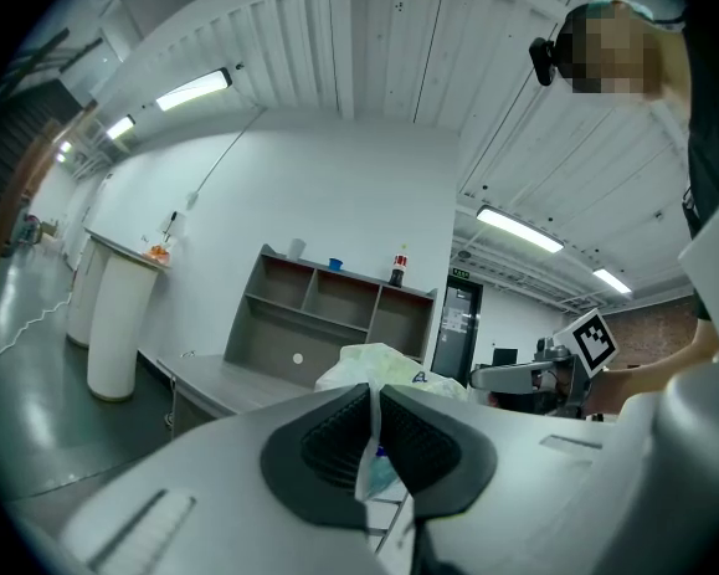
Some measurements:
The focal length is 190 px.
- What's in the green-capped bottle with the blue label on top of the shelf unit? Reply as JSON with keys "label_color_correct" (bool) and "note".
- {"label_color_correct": false, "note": "The bottle's label is red, not blue; it holds a dark liquid."}
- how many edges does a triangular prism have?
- Nine edges
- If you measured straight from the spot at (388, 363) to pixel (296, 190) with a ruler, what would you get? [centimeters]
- Estimated: 133.1 centimeters.
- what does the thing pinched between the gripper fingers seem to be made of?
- It looks like thin, translucent plastic, like a bag.
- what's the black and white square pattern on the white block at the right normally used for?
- It's a fiducial marker, normally used so a camera can track position and orientation.
